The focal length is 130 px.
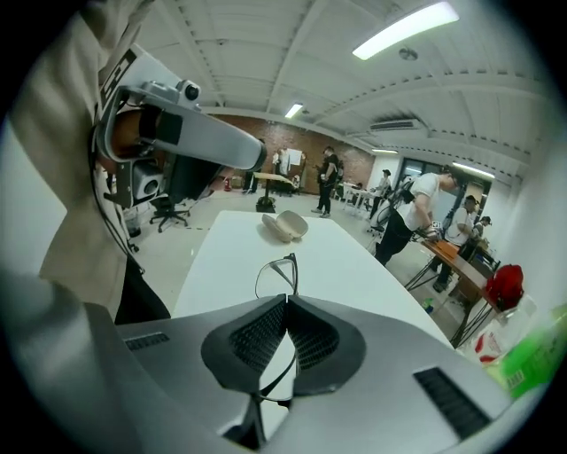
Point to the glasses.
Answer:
(276, 274)

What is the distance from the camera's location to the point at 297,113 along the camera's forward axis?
342.3cm

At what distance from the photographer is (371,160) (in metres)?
4.711

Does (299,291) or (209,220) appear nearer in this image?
(299,291)

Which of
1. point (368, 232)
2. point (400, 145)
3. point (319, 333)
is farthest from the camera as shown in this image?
point (400, 145)

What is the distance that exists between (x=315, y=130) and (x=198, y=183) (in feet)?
17.547

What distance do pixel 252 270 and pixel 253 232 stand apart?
18.2 cm

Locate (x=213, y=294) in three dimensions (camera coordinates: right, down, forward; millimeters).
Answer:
(-144, 127, 234)

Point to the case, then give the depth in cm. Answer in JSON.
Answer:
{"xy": [286, 225], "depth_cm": 53.9}

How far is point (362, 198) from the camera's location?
3877mm

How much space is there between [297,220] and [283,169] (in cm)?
413.2

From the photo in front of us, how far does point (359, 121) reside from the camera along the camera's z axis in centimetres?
299.3

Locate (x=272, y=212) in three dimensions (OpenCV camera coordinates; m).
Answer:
(-0.272, -0.370, 2.741)

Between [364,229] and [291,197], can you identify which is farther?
[291,197]

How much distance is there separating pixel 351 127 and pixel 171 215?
5310mm

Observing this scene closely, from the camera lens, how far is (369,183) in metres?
5.004

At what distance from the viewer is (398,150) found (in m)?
3.384

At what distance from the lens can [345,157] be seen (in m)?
4.571

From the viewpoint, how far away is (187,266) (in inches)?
45.00
